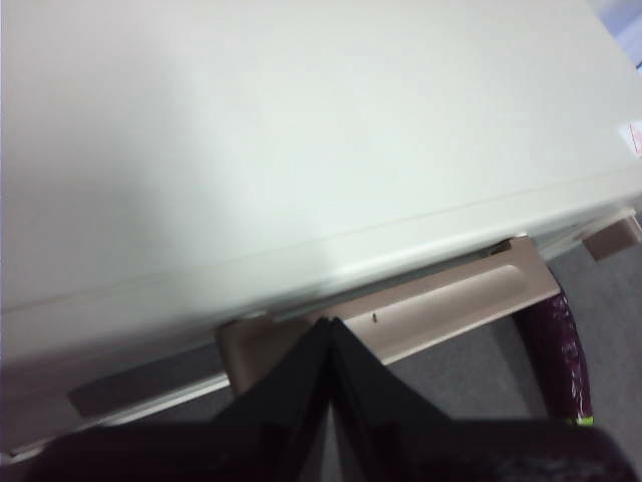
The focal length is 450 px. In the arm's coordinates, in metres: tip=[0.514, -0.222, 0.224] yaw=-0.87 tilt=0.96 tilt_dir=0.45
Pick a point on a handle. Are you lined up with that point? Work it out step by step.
Handle: pixel (441, 302)
Going straight down, the gripper lands at: (332, 351)
Offset right in the picture ≈ 0.043 m
Offset up in the picture ≈ 0.024 m
Picture right, in the arm's axes = (cos(yaw), sin(yaw)) = (cos(-0.87), sin(-0.87)) = (0.645, -0.764)
Picture up, in the arm's axes = (-sin(yaw), cos(yaw)) = (0.764, 0.645)
Move = offset right · picture right + offset up · picture up = 0.043 · (0.645, -0.764) + 0.024 · (0.764, 0.645) = (0.046, -0.017) m
Goal = tip + move = (0.514, -0.222) + (0.046, -0.017) = (0.560, -0.239) m
Distance to move = √(0.046² + (-0.017)²) = 0.049 m
Lined up (within 0.02 m)? 0.049 ≥ 0.02, so no
